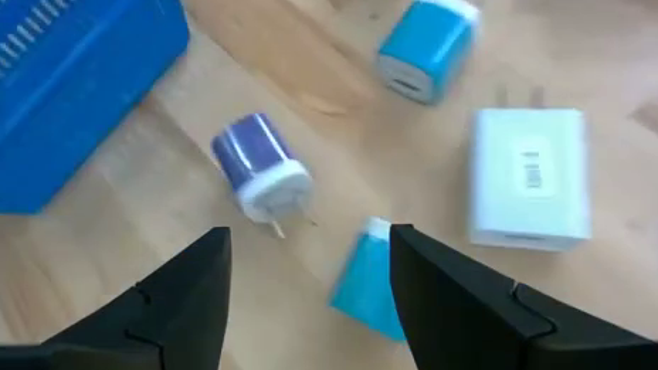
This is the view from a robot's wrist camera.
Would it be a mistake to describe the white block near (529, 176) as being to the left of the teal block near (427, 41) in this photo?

Yes.

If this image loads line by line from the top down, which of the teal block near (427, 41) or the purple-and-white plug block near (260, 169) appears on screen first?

The teal block.

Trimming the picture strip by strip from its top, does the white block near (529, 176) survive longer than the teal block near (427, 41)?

Yes.

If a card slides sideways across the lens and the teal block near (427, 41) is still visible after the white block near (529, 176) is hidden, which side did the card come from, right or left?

Right.

